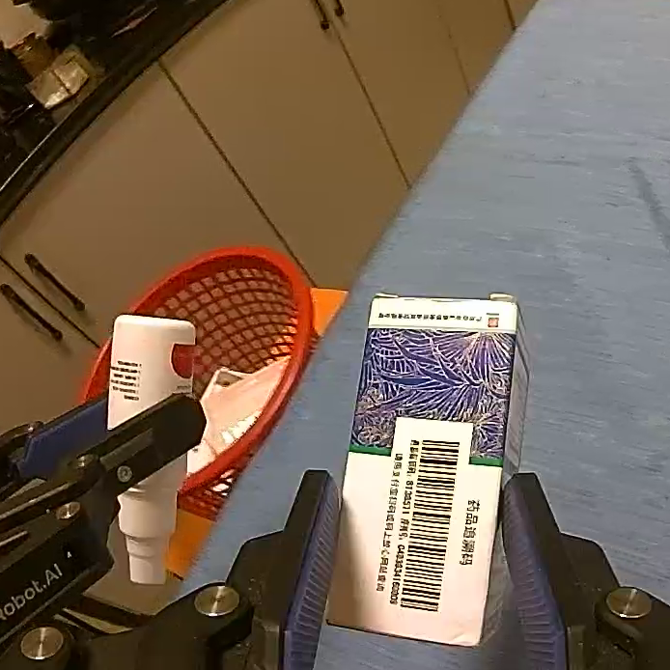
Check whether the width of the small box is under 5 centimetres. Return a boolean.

true

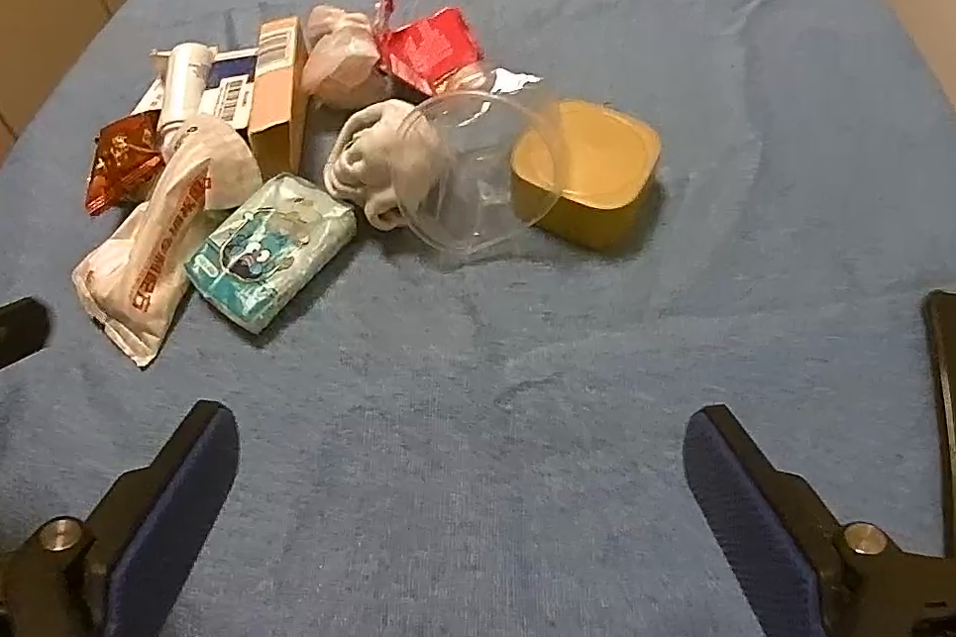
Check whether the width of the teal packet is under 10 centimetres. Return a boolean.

true

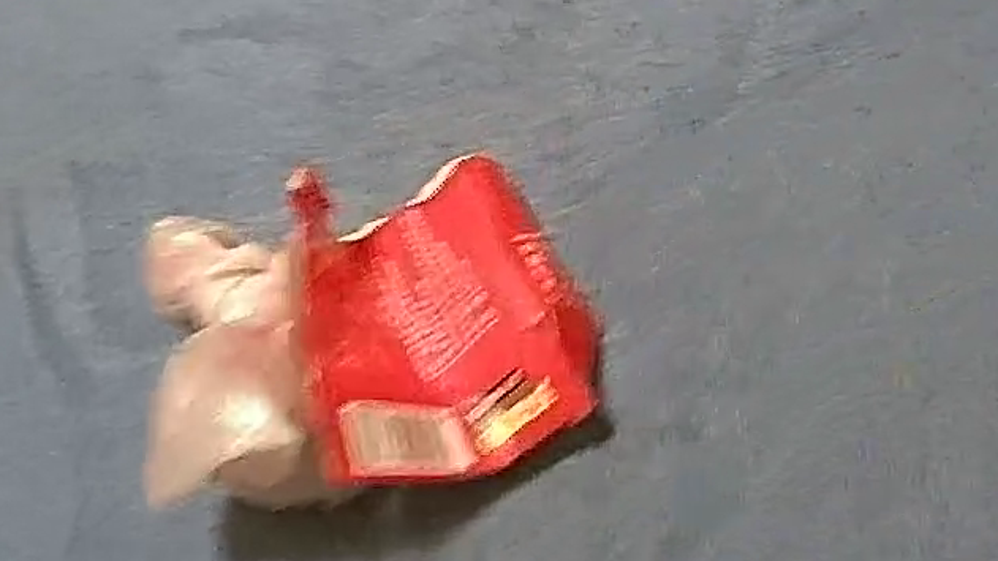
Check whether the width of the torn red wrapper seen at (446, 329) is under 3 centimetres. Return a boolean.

false

